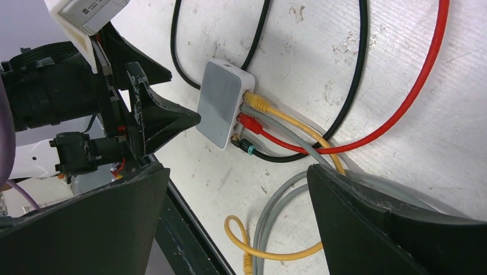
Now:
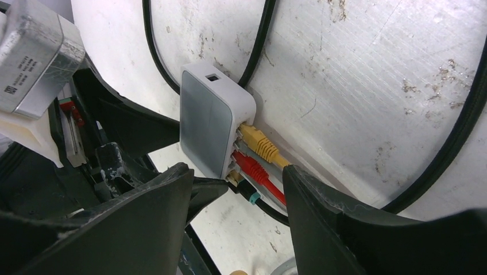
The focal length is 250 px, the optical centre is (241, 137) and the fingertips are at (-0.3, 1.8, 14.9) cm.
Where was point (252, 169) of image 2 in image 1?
[252, 123]
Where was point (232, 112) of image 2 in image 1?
[241, 81]
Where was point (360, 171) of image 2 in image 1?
[317, 103]
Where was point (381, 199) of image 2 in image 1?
[331, 116]
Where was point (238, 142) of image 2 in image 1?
[242, 105]
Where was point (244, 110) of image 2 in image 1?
[248, 82]
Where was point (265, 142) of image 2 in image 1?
[261, 99]
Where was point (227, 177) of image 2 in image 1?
[231, 138]
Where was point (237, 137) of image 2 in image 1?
[242, 102]
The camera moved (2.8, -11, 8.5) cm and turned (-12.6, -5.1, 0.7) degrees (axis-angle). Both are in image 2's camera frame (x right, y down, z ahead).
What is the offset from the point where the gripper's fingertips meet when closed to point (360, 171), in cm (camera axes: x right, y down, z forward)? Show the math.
Same point in image 1: (317, 103)
Lens distortion: small
Without the rotation = (317, 103) rotated by (12.6, 5.1, -0.7) degrees = (347, 41)
Shift in y = 41 − 171 = -130 px
Pixels from centre = 41 − 137 = -96 px
Depth = (focal length × move down − pixels from centre × move ahead) / shift = (250 × (-11) − (-96) × 8.5) / (-130) = (-2750 − (-816)) / (-130) = -1934 / (-130) = 14.9 cm
Right of the camera = (x − centre x) × depth / focal length = (360 − 241) × 14.9 / 250 = 7.1 cm
Down from the camera = (y − centre y) × depth / focal length = (171 − 137) × 14.9 / 250 = 2.0 cm
From the fingertips = (right, down, depth) − fingertips = (7.1, 2.0, 14.9) − (-0.3, 1.8, 14.9) = (7.4, 0.2, 0.0) cm
Would the fingertips close on that exact spot? no
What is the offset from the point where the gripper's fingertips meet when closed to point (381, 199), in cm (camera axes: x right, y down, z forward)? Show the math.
Same point in image 1: (331, 116)
Lens distortion: small
Without the rotation = (331, 116) rotated by (12.6, 5.1, -0.7) degrees = (361, 55)
Shift in y = 55 − 199 = -144 px
Pixels from centre = 55 − 137 = -82 px
Depth = (focal length × move down − pixels from centre × move ahead) / shift = (250 × (-11) − (-82) × 8.5) / (-144) = (-2750 − (-697)) / (-144) = -2053 / (-144) = 14.3 cm
Right of the camera = (x − centre x) × depth / focal length = (381 − 241) × 14.3 / 250 = 8.0 cm
Down from the camera = (y − centre y) × depth / focal length = (199 − 137) × 14.3 / 250 = 3.5 cm
From the fingertips = (right, down, depth) − fingertips = (8.0, 3.5, 14.3) − (-0.3, 1.8, 14.9) = (8.3, 1.7, -0.6) cm
Would the fingertips close on that exact spot? no
